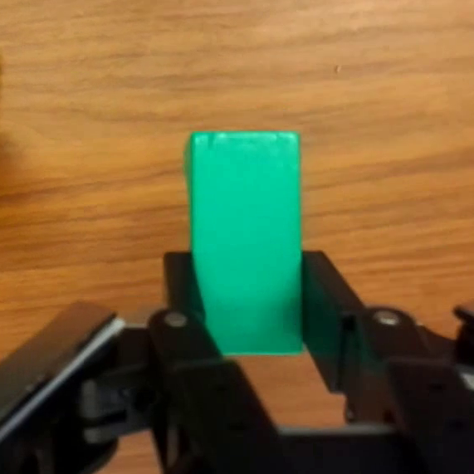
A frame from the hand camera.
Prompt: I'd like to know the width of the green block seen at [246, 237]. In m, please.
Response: 0.029 m

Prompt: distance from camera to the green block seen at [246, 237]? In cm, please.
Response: 15.7 cm

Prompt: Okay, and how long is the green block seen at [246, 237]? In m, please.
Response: 0.058 m

